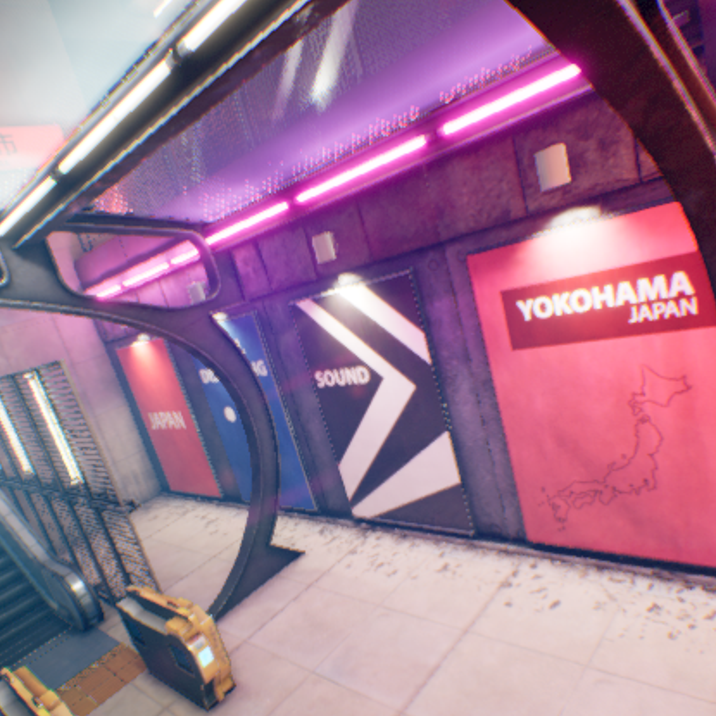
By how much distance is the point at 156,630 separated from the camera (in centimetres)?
687

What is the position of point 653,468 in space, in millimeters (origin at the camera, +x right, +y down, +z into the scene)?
(3531, 1396, 6969)

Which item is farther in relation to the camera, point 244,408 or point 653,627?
point 244,408

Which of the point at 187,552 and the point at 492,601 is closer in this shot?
the point at 492,601

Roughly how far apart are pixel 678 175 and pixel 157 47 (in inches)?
748

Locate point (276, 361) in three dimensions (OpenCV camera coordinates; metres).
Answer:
(-1.65, 0.13, 10.92)

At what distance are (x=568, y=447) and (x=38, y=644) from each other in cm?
983

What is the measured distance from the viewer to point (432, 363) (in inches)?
336

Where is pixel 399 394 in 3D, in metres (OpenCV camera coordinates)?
(0.63, 0.65, 9.05)

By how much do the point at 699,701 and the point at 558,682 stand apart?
1.28 metres

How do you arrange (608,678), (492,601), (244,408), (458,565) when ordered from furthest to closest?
1. (244,408)
2. (458,565)
3. (492,601)
4. (608,678)

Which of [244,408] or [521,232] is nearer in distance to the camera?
[521,232]

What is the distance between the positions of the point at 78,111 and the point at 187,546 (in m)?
12.4

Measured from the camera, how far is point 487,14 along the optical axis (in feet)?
22.6

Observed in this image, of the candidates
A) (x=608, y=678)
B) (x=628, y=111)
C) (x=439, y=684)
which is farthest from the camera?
(x=439, y=684)

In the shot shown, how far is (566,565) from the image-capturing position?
801cm

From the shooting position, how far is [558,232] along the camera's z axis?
22.6ft

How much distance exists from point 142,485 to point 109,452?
143cm

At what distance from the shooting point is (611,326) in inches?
268

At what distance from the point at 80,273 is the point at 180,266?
519 centimetres

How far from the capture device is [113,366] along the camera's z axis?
50.7 ft

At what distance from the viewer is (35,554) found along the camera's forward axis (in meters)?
10.1

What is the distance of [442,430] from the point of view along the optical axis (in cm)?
873
